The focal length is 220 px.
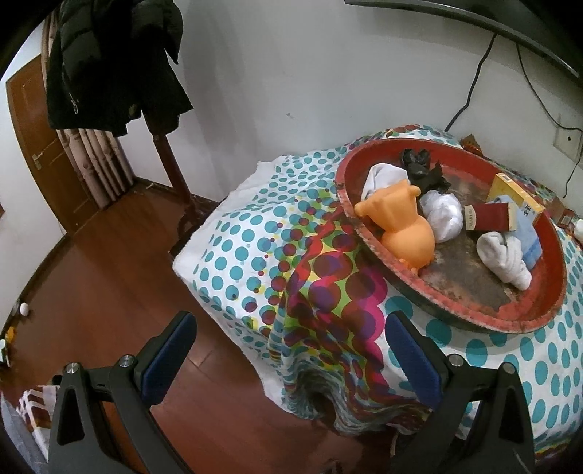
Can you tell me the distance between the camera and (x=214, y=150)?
0.91 m

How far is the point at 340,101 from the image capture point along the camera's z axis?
1.586 ft

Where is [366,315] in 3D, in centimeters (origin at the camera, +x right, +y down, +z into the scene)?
(5.7, 5.2, 15.9)

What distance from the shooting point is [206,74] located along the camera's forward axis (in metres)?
0.61

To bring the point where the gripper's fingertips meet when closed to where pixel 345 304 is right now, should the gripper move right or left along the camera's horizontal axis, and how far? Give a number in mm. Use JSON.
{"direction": "right", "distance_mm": 43}

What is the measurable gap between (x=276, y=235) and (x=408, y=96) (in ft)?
1.44

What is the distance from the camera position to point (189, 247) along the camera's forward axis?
445 millimetres

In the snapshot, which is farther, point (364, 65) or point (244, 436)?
point (244, 436)

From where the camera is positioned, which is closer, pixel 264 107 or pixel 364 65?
pixel 364 65

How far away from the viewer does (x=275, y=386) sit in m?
0.56

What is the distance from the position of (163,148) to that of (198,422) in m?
1.02

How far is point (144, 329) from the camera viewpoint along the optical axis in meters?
0.83

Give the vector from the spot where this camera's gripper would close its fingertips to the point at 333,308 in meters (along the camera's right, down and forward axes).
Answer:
(0.034, 0.013, 0.041)

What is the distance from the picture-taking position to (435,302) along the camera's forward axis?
119mm

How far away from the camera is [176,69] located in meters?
0.65

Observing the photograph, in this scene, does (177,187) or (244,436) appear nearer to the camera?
(244,436)

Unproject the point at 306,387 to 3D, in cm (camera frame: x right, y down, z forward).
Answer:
(3.5, 30.9, 42.9)

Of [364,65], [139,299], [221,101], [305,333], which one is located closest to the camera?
[305,333]

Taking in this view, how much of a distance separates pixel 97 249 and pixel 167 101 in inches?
58.78

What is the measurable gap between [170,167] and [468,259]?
964 millimetres

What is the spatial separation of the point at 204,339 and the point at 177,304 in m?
0.23

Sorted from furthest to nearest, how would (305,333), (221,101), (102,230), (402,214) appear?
(102,230)
(221,101)
(305,333)
(402,214)

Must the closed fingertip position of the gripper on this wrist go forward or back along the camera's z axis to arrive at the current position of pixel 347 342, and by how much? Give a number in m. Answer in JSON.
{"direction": "forward", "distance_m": 0.047}

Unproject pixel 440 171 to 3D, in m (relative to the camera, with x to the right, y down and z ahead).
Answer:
(0.181, -0.093, 0.217)

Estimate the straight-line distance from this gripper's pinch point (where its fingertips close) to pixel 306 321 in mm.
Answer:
93

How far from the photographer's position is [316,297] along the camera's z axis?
18.1 cm

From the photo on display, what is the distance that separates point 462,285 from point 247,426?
2.423ft
